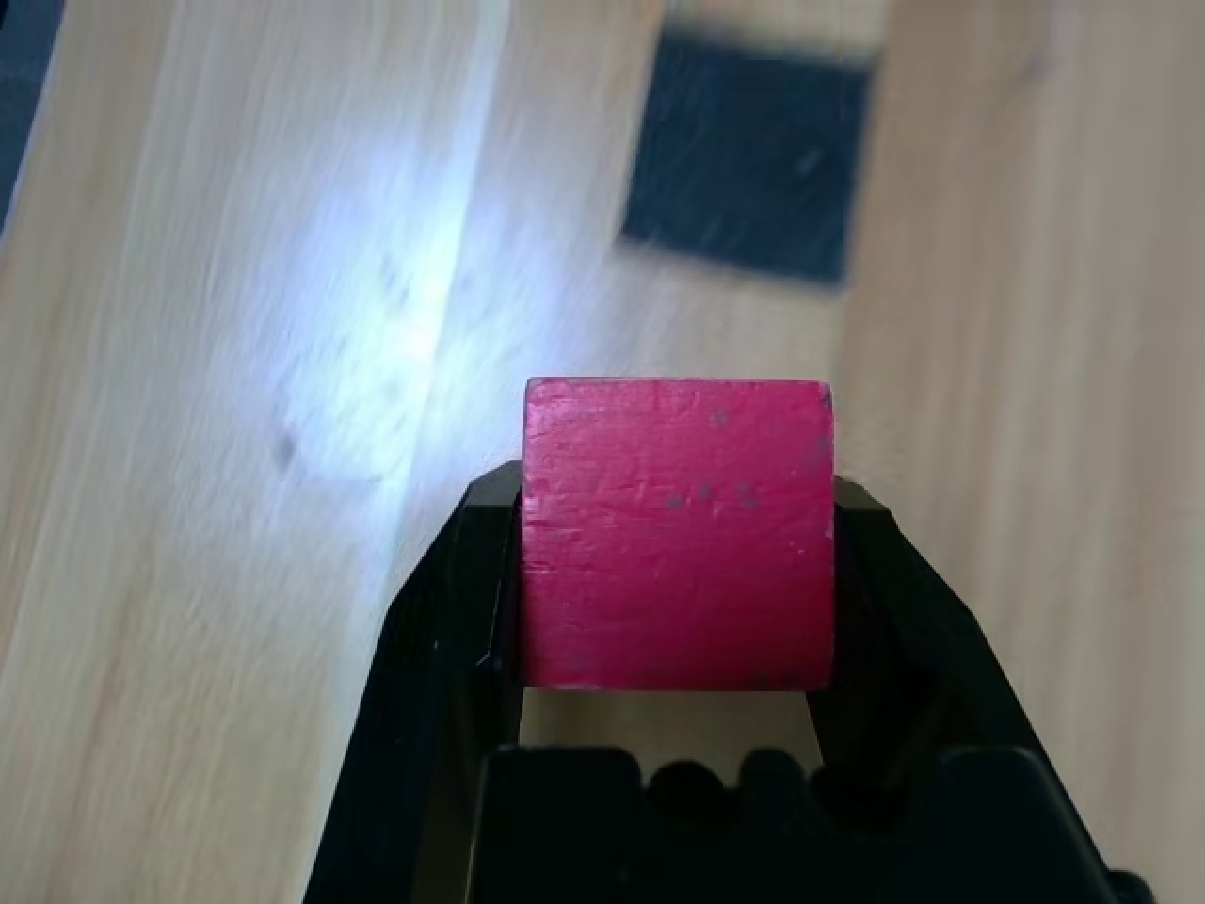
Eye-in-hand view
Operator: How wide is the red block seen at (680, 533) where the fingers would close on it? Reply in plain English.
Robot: For the red block seen at (680, 533), the width is 4 centimeters.
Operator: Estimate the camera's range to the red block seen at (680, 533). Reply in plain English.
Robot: From the lens, the red block seen at (680, 533) is about 10 centimeters away.
